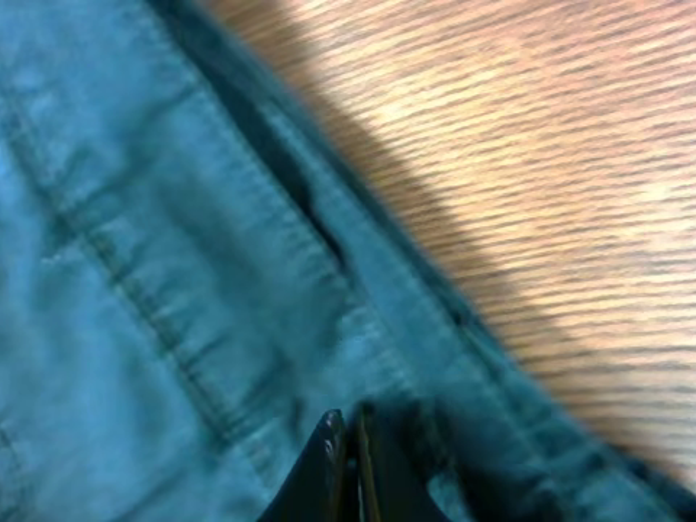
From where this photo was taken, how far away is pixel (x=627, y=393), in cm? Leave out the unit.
9.3

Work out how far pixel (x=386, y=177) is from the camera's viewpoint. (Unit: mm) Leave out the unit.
106

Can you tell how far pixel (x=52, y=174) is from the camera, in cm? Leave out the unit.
13.8

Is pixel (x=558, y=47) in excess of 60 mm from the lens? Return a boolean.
true

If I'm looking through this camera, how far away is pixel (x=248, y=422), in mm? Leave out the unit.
122

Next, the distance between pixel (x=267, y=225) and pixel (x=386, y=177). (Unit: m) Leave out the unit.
0.032

